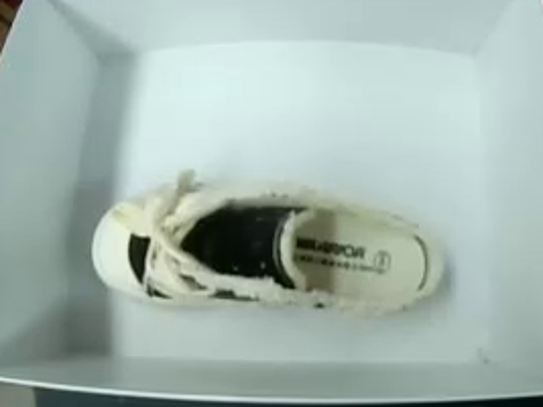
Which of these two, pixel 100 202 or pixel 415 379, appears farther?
pixel 100 202

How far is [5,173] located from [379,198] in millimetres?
293

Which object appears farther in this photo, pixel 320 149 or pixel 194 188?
pixel 320 149

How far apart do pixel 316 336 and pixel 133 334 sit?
156 mm

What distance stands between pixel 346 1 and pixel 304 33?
0.062m

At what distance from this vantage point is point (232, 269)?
10.76 inches

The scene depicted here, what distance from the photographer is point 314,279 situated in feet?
1.017

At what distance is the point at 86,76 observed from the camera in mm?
386

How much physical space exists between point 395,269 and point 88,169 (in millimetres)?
287

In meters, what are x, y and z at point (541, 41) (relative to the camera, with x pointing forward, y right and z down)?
(0.235, 0.172, -0.123)

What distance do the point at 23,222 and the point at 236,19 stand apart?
0.242 meters

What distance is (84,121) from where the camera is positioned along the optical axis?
0.391 meters

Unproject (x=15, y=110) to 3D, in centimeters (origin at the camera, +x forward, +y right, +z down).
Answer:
(28.0, -19.3, -8.2)

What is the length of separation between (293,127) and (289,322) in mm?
165

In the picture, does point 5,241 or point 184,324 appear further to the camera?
point 184,324

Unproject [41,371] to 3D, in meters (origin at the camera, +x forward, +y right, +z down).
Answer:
(0.245, -0.159, 0.101)

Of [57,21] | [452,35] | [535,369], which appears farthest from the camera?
[452,35]

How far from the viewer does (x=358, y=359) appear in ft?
1.042

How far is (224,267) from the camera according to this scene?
276 mm

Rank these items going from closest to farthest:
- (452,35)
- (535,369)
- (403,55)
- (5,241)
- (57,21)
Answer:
(535,369) < (5,241) < (57,21) < (452,35) < (403,55)

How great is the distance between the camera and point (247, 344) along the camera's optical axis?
0.329 m

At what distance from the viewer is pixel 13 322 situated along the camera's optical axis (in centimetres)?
27.2

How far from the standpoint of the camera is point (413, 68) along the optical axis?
0.376 m
